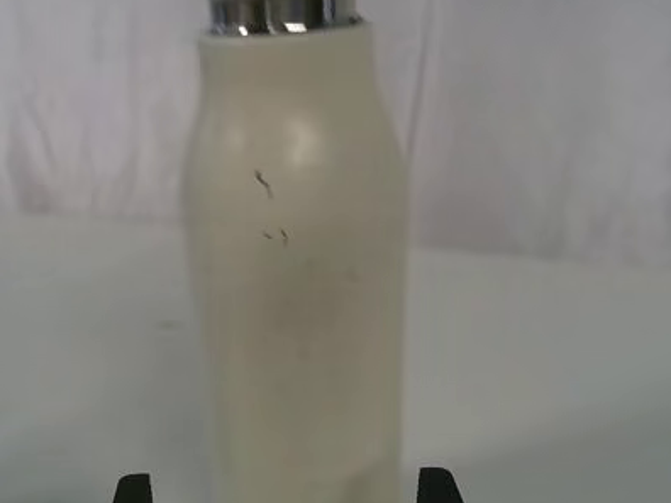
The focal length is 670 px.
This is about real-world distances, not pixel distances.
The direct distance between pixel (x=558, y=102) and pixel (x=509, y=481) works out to 12.9 in.
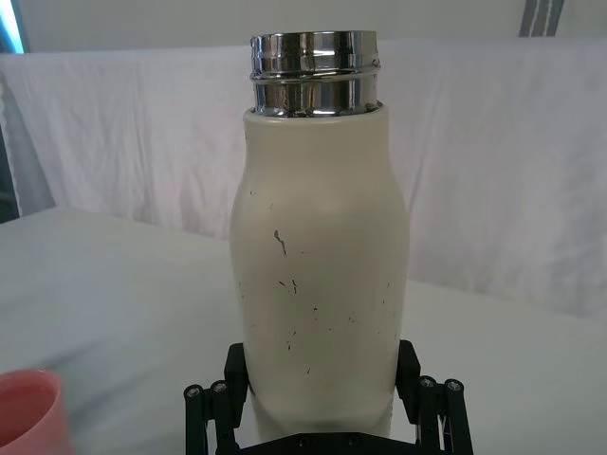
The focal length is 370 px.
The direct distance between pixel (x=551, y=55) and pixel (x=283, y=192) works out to 18.1 in.
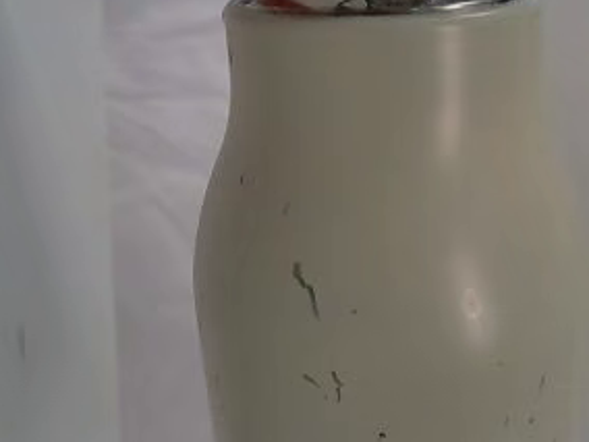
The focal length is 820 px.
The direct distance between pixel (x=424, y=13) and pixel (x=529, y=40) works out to 0.7 in.
